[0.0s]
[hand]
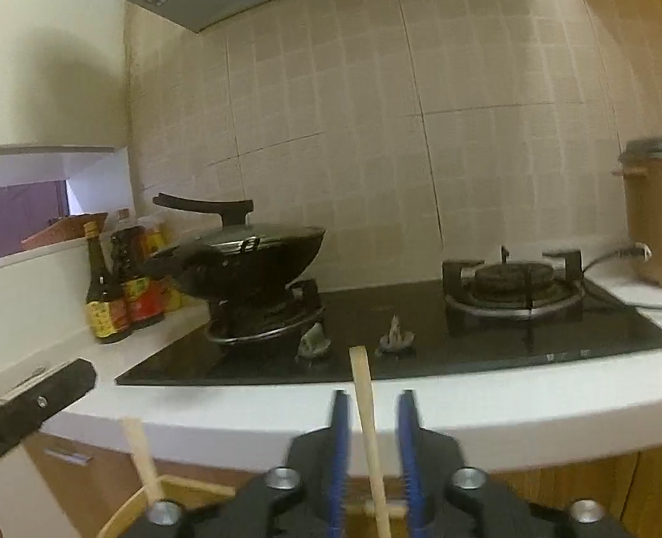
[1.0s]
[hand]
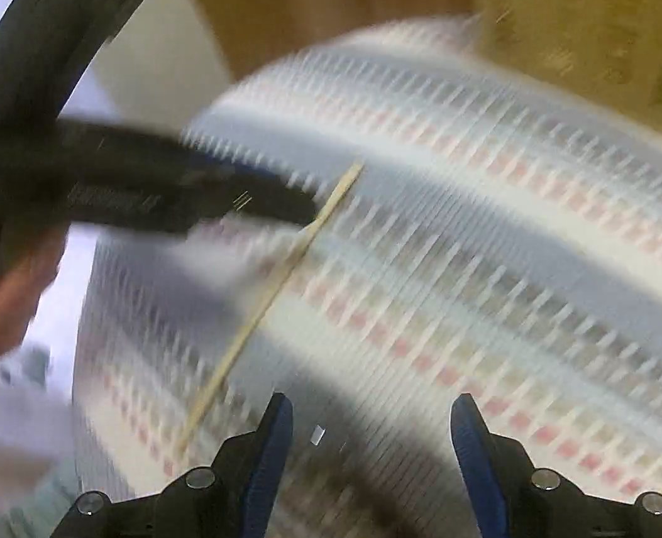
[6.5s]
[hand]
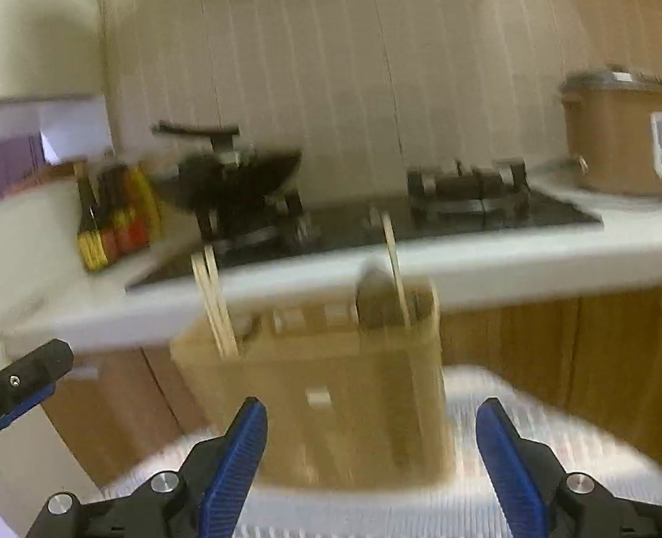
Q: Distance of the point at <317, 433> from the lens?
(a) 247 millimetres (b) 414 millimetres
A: (a) 247 millimetres
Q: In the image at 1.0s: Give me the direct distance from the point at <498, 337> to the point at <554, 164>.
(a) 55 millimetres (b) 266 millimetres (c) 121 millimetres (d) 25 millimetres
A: (c) 121 millimetres
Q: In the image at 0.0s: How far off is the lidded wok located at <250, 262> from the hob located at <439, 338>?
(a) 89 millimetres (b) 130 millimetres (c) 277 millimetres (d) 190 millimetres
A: (c) 277 millimetres
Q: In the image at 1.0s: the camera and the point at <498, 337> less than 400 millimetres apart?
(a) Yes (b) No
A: (a) Yes
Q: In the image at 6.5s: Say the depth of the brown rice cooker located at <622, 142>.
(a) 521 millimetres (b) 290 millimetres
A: (a) 521 millimetres
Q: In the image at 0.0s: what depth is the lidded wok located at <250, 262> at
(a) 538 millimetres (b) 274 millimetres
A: (a) 538 millimetres
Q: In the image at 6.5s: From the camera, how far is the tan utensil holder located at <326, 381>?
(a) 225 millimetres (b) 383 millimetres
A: (a) 225 millimetres
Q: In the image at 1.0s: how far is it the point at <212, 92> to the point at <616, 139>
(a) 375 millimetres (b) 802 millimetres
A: (b) 802 millimetres
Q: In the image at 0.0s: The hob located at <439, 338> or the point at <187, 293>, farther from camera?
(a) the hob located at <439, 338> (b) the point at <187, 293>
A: (b) the point at <187, 293>
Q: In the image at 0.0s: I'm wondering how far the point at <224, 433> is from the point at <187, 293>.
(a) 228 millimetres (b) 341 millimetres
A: (b) 341 millimetres
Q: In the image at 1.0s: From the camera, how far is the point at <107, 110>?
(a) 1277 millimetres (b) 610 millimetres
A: (b) 610 millimetres
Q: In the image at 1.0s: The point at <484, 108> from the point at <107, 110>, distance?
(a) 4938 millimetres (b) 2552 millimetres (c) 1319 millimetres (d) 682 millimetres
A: (d) 682 millimetres
